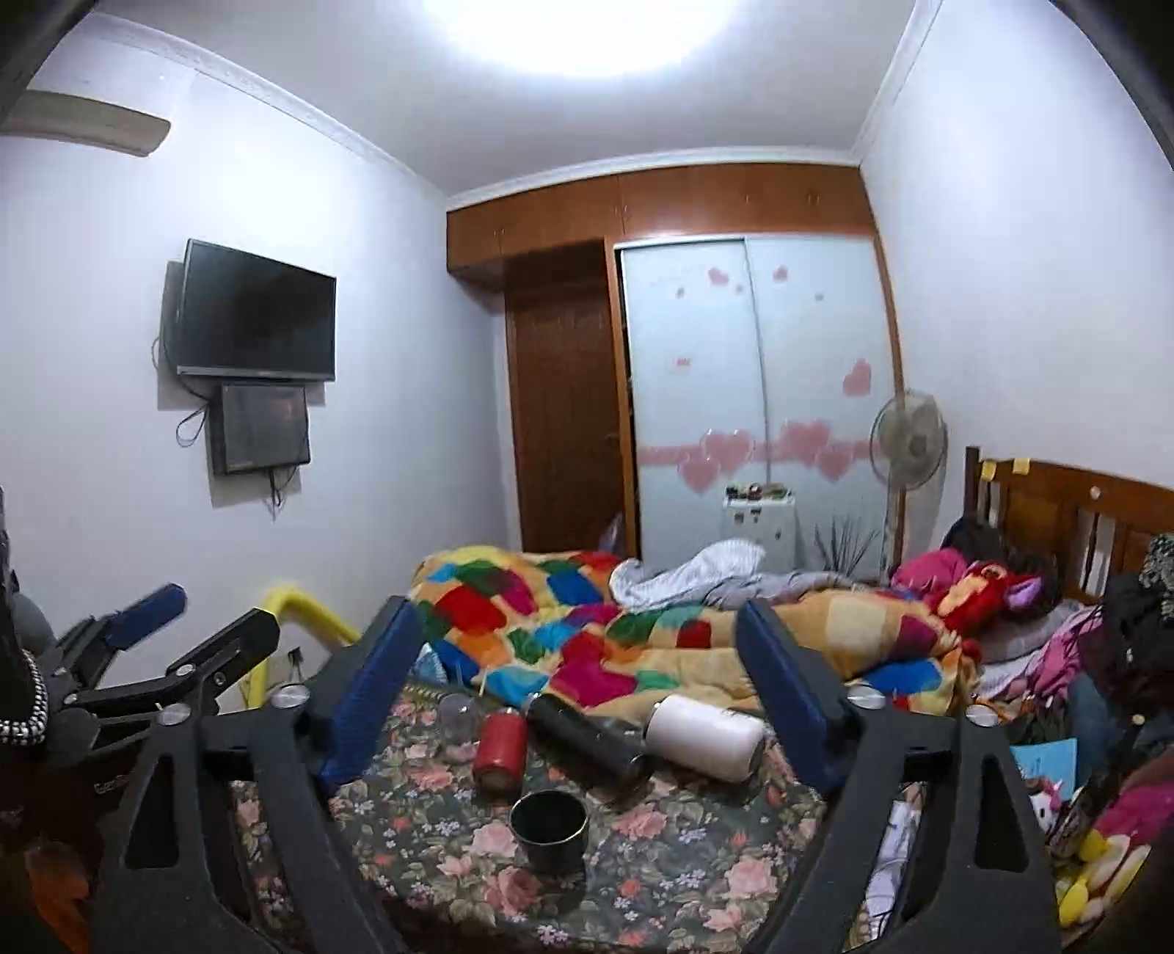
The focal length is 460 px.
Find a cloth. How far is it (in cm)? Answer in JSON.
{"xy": [637, 588], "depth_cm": 122.9}
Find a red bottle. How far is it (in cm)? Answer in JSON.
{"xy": [499, 766], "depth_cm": 43.8}
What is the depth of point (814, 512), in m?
2.090
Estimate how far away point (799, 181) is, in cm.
183.4
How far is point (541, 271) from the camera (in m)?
2.653
